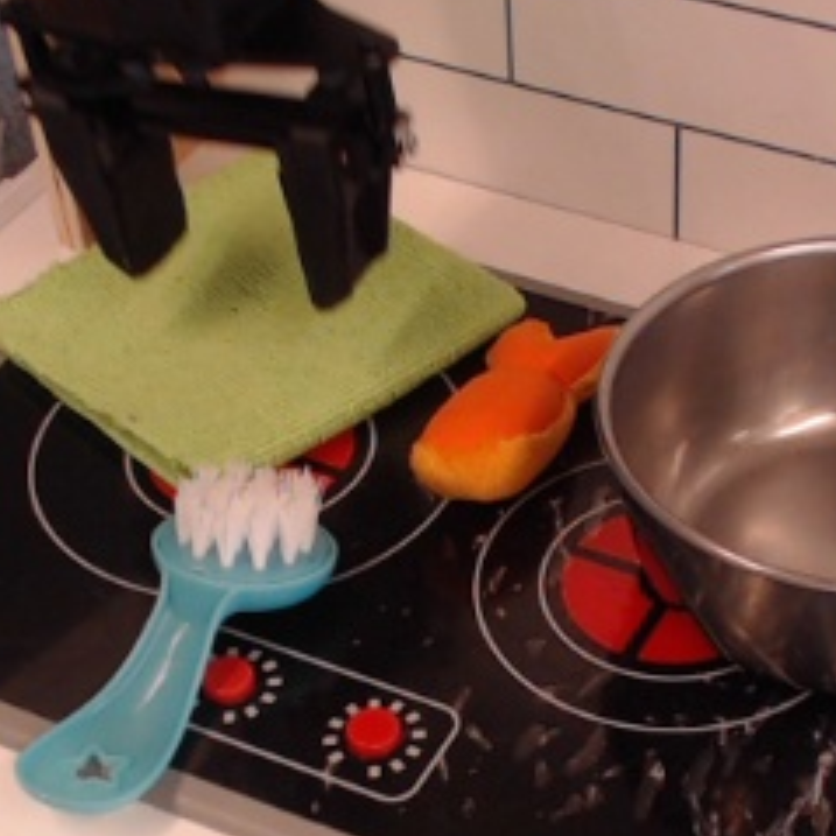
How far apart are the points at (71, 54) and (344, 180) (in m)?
0.076
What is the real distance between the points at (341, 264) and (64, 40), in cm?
8.5
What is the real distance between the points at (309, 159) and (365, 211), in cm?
3.5
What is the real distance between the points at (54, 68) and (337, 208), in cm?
7.9
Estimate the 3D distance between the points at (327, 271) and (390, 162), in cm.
3.3
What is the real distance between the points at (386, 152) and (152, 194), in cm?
8.2
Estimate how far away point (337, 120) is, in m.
0.470
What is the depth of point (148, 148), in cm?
52.3
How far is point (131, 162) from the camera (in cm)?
51.8
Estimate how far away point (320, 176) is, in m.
0.476
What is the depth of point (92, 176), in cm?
50.6
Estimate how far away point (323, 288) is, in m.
0.502
